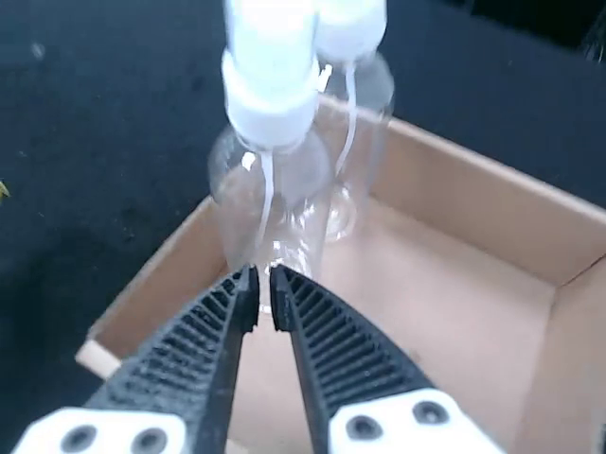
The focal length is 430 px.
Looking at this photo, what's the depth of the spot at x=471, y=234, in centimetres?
It's 21.9 cm away.
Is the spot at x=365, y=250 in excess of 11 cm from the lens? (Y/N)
Y.
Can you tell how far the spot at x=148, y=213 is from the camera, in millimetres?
Its depth is about 224 mm.
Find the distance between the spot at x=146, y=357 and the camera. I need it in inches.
That's 3.7 in.
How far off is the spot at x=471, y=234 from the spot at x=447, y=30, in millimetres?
The distance is about 178 mm.
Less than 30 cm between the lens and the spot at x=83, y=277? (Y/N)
Y.
